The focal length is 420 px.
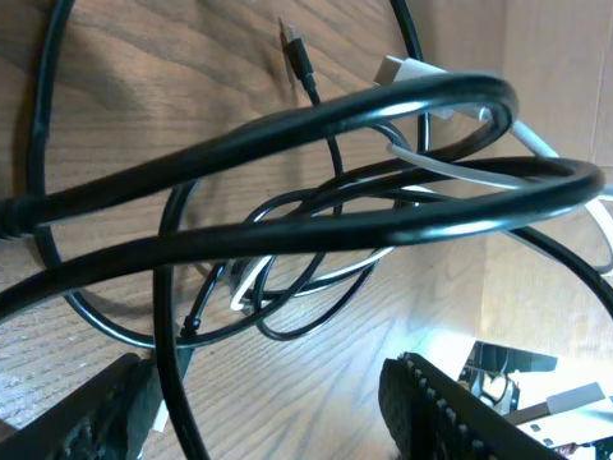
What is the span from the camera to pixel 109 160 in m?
0.13

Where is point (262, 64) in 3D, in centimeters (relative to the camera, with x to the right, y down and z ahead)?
(-2.2, -8.0, 20.0)

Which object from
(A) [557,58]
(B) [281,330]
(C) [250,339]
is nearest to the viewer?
(C) [250,339]

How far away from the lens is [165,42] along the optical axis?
149 mm

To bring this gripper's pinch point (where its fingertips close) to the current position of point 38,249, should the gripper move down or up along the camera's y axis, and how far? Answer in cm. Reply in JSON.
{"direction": "up", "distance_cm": 2.8}

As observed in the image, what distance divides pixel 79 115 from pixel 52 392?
8.8 centimetres

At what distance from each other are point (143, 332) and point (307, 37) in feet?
0.58

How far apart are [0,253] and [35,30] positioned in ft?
0.21

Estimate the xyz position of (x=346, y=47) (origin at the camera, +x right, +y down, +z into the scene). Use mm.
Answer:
(26, -120, 276)

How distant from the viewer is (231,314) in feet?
0.66

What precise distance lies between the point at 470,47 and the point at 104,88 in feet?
1.98

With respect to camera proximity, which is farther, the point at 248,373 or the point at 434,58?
the point at 434,58

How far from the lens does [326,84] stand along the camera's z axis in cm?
25.7

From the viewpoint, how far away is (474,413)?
0.07 m

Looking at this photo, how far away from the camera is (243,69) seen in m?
0.19

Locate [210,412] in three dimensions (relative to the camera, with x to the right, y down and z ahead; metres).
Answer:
(-0.046, 0.086, 0.193)

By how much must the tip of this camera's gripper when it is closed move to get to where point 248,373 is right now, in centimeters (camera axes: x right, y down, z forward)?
(-2.2, 4.2, 12.3)

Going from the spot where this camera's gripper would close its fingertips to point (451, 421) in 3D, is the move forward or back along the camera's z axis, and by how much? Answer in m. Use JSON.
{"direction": "back", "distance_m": 0.021}

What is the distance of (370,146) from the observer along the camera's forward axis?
330 mm

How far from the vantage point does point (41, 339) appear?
119 millimetres

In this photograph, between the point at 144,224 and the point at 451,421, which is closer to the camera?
the point at 451,421

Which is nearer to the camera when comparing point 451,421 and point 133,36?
point 451,421

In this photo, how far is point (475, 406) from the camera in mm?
71

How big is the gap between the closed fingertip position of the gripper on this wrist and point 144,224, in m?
0.08

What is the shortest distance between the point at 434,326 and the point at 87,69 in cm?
57.3

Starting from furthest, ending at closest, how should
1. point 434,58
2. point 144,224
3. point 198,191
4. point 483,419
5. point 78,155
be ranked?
point 434,58 → point 198,191 → point 144,224 → point 78,155 → point 483,419

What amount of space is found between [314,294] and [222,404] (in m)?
0.10
